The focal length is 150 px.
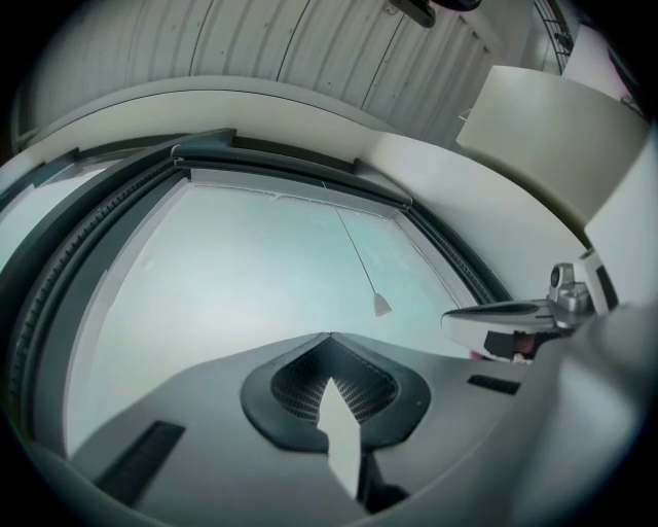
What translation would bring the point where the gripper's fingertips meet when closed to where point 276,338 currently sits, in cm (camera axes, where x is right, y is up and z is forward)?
(-7.1, -3.7, 5.8)

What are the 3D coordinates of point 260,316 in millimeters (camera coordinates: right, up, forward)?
(-87, -69, 180)

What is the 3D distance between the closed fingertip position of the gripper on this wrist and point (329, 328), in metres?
0.097

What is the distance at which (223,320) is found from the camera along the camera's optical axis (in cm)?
15.8

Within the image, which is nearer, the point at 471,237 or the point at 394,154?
the point at 471,237

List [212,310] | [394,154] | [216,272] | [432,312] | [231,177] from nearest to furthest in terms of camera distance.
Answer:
[212,310] < [216,272] < [432,312] < [231,177] < [394,154]

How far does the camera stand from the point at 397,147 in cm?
70.7

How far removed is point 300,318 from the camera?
197 millimetres

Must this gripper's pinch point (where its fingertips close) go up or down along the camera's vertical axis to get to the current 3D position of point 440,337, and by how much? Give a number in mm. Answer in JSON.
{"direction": "down", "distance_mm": 95}

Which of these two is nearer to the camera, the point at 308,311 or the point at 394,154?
the point at 308,311

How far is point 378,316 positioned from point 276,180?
0.436 meters

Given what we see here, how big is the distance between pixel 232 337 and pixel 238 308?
1.49 inches

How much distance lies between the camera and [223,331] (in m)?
0.149

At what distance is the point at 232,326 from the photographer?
0.158 meters

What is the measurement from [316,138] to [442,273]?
3.567ft

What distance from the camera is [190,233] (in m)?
0.227

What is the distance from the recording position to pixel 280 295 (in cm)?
21.1

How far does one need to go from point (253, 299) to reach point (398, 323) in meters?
0.232

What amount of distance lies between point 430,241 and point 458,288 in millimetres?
180

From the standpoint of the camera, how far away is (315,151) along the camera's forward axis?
95.8cm

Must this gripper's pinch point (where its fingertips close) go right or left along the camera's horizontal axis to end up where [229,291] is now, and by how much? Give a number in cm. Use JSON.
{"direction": "left", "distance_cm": 14.2}

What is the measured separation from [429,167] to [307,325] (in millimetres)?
751

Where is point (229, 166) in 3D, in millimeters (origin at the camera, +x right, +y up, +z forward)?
(-255, 243, 320)

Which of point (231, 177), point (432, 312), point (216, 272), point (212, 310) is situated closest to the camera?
point (212, 310)

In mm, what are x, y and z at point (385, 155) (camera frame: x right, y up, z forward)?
(337, 642, 810)

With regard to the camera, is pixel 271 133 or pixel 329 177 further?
pixel 271 133

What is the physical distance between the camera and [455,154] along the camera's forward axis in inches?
16.34
